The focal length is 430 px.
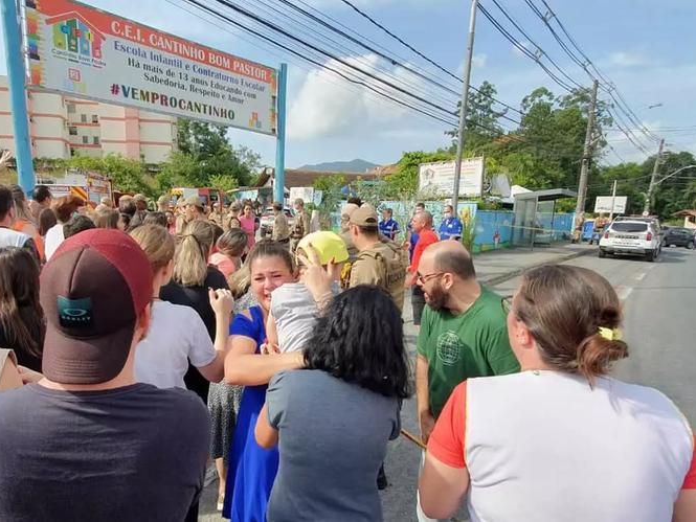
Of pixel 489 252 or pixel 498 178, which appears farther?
pixel 498 178

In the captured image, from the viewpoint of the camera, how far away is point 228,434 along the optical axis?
8.08 ft

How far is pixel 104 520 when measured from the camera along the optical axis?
84cm

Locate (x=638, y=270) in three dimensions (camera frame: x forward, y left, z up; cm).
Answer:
(1534, -899, -30)

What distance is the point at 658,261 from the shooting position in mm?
18728

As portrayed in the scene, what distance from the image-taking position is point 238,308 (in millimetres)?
2346

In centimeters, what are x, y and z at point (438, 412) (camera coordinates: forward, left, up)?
(240, -46, -81)

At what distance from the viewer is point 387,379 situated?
1.48m

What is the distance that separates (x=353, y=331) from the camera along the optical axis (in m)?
1.45

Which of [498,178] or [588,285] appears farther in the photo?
[498,178]

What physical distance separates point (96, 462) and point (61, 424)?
0.36 ft

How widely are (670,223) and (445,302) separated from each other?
2489 inches

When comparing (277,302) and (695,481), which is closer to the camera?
(695,481)

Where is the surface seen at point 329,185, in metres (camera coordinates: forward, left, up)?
(32.62, 1.60, 5.66)

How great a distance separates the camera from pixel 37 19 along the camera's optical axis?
674 centimetres

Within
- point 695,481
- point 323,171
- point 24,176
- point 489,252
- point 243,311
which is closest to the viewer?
point 695,481

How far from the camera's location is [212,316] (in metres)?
2.61

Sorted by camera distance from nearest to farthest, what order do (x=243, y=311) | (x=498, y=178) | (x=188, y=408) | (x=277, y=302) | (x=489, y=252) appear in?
(x=188, y=408) → (x=277, y=302) → (x=243, y=311) → (x=489, y=252) → (x=498, y=178)

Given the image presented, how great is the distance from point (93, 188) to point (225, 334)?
21.3 meters

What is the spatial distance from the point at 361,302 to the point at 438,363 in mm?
999

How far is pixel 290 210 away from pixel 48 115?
43.4 m

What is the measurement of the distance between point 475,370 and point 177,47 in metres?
10.1

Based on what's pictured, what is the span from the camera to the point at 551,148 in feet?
149
